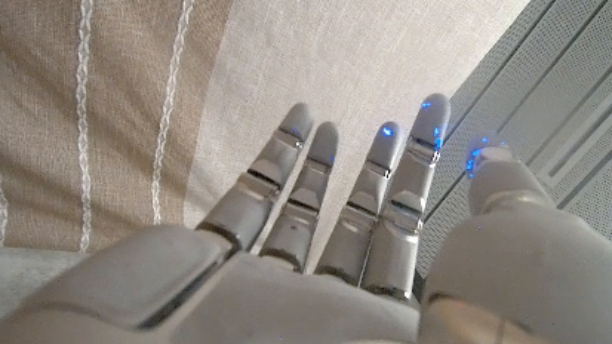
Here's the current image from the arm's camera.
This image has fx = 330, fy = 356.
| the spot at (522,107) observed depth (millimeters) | 1243 |
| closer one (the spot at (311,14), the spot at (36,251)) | spot at (311,14) |
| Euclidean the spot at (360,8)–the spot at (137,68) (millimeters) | 342 |
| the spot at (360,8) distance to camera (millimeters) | 545 |
